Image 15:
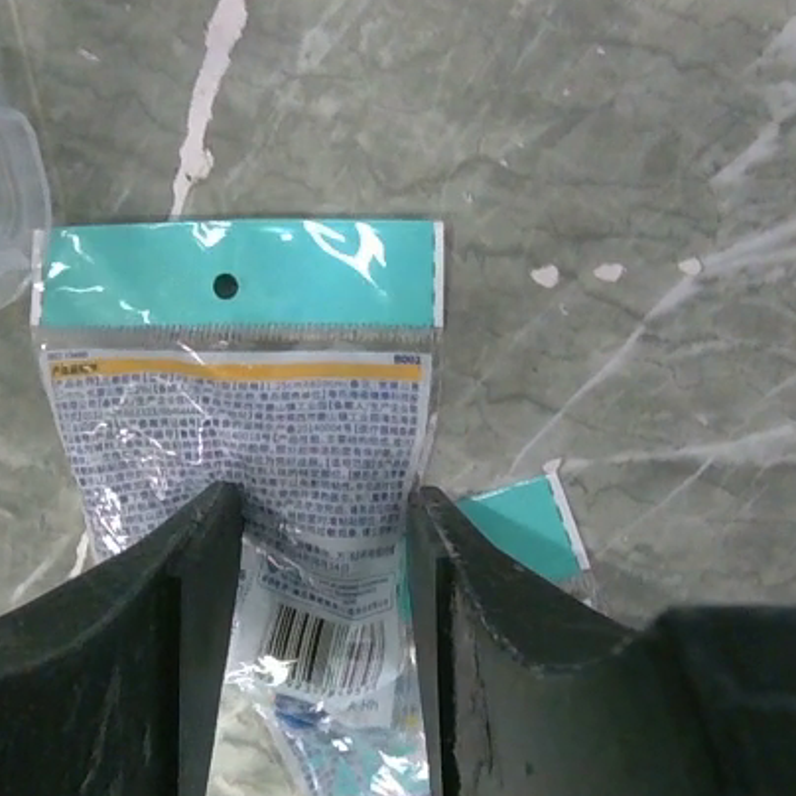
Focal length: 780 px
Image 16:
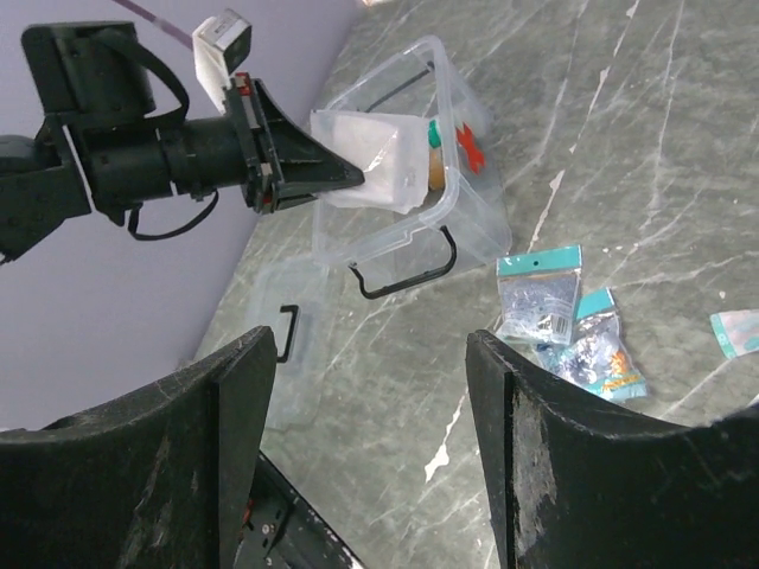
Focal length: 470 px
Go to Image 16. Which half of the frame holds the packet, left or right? right
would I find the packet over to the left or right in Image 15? left
